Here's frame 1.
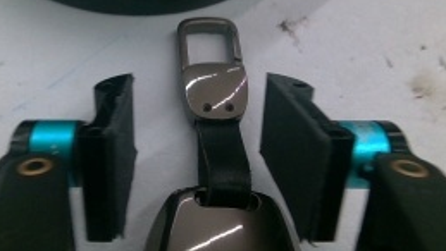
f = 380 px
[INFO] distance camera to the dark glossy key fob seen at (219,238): 8 cm.
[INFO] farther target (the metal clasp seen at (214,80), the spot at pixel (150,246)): The metal clasp seen at (214,80).
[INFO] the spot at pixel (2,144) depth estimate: 11 cm.
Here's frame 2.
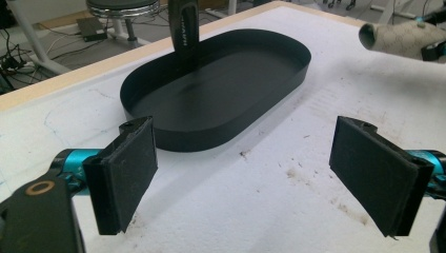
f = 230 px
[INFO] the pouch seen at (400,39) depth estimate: 31 cm.
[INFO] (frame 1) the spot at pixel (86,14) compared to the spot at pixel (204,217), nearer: The spot at pixel (204,217).
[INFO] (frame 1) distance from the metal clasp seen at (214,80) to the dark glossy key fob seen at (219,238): 5 cm.
